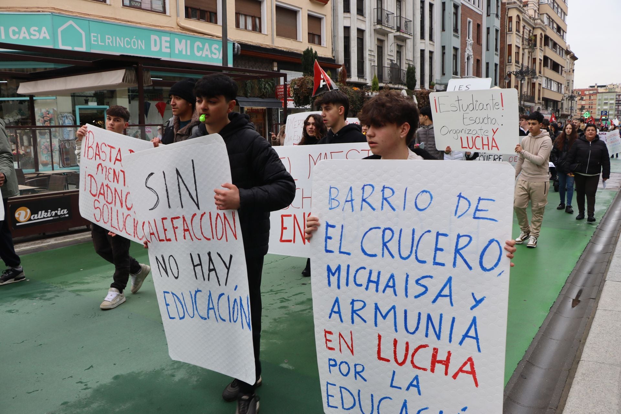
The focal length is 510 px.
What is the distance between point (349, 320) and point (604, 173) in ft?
29.8

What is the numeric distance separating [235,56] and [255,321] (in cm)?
1791

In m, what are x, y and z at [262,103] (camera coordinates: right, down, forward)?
(-1.89, -4.04, 19.94)

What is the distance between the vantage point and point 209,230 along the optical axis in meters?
2.57

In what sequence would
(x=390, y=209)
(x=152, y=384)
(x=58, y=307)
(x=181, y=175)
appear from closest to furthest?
(x=390, y=209) < (x=181, y=175) < (x=152, y=384) < (x=58, y=307)

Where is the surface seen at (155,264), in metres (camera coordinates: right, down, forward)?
(-0.85, 0.32, 2.81)

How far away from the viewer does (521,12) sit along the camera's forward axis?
55.2 m

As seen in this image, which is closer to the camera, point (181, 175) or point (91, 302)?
point (181, 175)

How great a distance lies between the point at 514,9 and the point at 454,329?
6006 cm

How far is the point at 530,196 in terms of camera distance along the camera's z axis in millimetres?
7008

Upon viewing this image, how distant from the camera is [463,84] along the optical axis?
8.46m

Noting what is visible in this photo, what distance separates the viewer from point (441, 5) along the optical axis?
128 ft

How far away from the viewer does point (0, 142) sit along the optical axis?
5.04 metres

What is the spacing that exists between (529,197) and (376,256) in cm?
570

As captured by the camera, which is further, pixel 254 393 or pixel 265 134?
pixel 265 134

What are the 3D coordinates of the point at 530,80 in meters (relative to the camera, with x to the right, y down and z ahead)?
(26.47, -15.20, 61.22)

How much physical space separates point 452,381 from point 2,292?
185 inches

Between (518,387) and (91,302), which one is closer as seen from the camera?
(518,387)

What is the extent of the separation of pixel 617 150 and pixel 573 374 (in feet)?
84.0

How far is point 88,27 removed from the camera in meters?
14.0

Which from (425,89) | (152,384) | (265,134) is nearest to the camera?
(152,384)

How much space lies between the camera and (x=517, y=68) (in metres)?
55.9

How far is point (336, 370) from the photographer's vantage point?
7.29 ft
